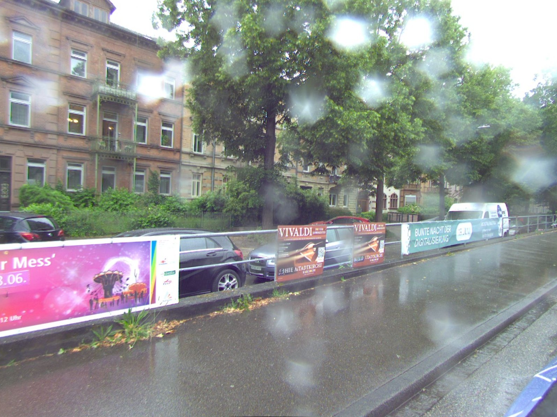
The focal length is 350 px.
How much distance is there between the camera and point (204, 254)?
21.3 ft

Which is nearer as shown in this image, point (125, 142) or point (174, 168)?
point (125, 142)

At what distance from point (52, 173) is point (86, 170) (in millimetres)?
1977

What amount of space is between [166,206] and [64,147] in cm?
716

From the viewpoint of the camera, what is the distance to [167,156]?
2647 cm

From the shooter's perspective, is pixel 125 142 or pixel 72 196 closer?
pixel 72 196

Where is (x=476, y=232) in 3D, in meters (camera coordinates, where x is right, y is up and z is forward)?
(6.38, -0.74, 11.33)

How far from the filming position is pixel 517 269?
751cm

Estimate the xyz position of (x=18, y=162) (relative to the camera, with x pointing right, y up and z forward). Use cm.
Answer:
(-1530, 263, 1993)

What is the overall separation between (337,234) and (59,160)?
19.8m

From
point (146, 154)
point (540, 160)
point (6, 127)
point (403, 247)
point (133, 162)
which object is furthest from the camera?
point (540, 160)

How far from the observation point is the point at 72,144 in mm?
21952

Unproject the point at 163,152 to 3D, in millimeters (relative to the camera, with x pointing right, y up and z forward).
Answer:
(-8857, 4123, 26212)

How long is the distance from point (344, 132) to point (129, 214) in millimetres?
12031

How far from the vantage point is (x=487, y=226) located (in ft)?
39.2

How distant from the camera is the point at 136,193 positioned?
25150 millimetres

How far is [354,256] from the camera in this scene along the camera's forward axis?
6.68 metres

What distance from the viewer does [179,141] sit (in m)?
27.0

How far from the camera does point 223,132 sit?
16.6 meters

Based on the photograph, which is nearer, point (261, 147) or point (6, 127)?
point (261, 147)

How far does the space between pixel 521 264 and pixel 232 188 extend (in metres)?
17.9

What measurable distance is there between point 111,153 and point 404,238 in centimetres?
2027

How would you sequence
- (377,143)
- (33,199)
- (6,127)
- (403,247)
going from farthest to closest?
(6,127) → (33,199) → (377,143) → (403,247)
